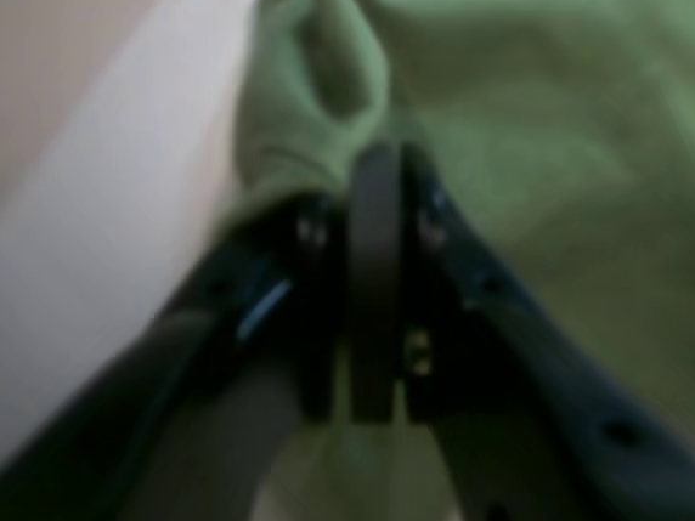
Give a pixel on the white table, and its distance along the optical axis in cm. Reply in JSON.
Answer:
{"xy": [58, 260], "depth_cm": 27.2}

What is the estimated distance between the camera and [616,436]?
0.064 metres

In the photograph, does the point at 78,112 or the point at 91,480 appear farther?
the point at 78,112

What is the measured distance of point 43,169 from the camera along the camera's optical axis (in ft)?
0.916

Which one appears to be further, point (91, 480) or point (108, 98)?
point (108, 98)

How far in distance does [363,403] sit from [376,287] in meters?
0.019

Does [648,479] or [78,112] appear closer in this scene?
[648,479]

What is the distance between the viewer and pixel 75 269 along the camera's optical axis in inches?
10.62

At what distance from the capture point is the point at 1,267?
27.6 cm

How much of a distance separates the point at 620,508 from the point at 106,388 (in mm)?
50

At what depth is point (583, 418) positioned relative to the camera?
0.210 ft

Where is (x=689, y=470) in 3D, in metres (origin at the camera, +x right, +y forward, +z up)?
(0.030, 0.059, -0.019)

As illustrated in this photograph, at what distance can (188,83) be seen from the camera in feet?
0.899

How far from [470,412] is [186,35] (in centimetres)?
23.9

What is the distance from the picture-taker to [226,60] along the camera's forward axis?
0.273 m

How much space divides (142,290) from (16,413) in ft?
0.225

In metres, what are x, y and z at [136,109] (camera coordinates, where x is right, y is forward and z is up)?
(-0.089, 0.276, 0.064)

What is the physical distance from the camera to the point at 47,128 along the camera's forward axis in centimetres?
28.2
